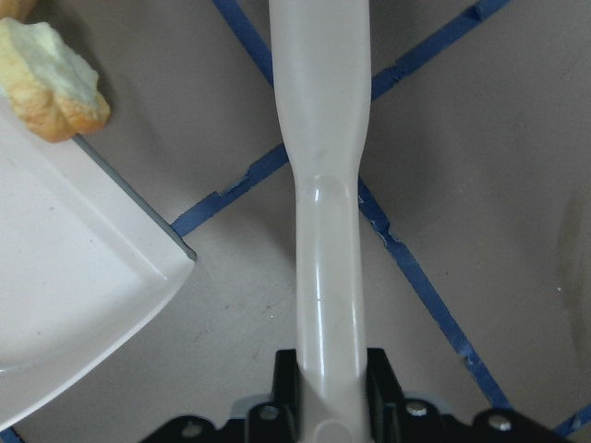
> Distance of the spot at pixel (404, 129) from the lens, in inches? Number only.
9.1
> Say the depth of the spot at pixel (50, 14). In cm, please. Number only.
20.9
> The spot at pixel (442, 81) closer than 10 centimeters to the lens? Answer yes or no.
No
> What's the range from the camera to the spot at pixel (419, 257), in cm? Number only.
24.0
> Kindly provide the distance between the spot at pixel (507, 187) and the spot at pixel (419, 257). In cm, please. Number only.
6.3
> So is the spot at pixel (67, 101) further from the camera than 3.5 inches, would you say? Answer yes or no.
Yes
